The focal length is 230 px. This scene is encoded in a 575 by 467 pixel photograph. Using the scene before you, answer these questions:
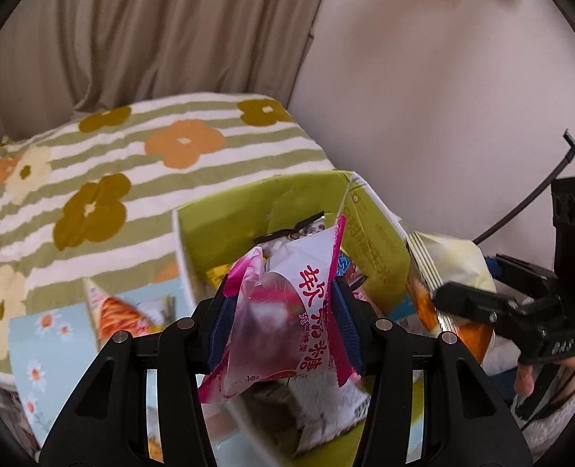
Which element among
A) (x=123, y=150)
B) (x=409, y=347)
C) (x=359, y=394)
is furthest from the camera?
(x=123, y=150)

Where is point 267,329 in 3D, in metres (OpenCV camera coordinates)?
(-0.009, 0.046, 0.102)

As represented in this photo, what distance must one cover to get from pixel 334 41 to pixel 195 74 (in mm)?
682

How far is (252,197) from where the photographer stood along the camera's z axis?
0.885 ft

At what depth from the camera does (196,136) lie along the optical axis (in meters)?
0.739

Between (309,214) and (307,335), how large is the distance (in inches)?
9.70

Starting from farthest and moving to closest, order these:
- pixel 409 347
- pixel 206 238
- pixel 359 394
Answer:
1. pixel 206 238
2. pixel 359 394
3. pixel 409 347

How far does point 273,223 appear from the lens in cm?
31.8

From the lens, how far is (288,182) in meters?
0.287

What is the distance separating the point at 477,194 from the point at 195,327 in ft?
2.552

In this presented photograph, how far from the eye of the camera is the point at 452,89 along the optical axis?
0.462 m

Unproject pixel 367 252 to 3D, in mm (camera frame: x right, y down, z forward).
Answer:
(117, 28, 322)

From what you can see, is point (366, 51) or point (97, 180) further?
point (366, 51)

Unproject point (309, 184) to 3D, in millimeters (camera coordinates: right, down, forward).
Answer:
(30, -66, 305)

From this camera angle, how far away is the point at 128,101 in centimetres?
78.3

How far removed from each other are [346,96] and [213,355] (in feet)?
3.376

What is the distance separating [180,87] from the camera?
88.1cm

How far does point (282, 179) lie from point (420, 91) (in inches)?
26.18

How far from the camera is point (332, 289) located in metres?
0.110

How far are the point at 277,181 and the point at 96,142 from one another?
0.835 meters

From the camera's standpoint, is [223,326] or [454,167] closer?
[223,326]

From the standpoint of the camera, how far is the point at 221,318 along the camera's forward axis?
0.084 m

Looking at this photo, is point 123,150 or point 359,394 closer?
point 359,394
